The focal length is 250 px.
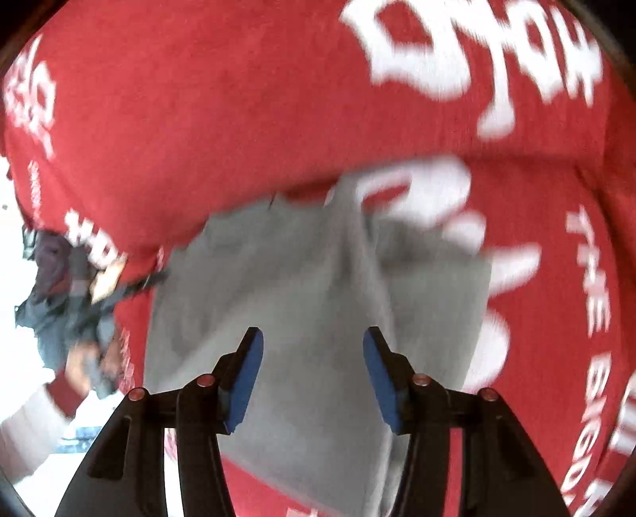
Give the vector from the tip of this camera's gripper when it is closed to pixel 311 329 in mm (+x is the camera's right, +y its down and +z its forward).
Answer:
(-2, 10, 64)

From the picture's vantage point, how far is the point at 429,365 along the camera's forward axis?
138 millimetres

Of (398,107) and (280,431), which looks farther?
(280,431)

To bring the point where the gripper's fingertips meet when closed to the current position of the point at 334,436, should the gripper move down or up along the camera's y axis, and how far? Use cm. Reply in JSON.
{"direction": "down", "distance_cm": 9.1}

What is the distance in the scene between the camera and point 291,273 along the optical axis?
0.217m

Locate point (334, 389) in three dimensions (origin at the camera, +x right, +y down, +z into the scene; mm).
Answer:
(16, 90, 170)

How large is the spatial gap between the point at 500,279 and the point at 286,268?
178 mm

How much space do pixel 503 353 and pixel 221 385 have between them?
6.37 inches

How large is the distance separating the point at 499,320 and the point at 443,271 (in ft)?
0.173

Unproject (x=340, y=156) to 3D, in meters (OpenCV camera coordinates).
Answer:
(0.021, -0.086, 0.170)

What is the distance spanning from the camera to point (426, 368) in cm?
13.9

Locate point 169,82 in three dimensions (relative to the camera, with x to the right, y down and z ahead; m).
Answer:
(-0.089, -0.117, 0.098)

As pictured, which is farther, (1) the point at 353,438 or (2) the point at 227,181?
(2) the point at 227,181

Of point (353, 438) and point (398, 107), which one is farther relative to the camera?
point (353, 438)

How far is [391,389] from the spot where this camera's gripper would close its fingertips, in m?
0.061

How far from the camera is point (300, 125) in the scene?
0.135 metres

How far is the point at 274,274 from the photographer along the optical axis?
22.9 cm

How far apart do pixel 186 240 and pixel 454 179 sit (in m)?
0.407

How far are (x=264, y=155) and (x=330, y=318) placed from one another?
13.5 cm

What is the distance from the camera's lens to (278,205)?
23.9cm

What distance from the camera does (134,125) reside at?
0.129 m

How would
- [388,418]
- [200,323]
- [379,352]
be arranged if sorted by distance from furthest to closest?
[200,323] > [379,352] > [388,418]

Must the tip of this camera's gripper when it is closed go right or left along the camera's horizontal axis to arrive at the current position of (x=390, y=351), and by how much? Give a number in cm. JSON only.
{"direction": "right", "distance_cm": 3.1}

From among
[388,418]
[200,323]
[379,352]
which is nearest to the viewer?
[388,418]

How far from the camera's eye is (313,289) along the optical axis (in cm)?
20.0

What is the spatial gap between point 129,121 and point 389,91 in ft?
0.618

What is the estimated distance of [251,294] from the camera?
0.778 ft
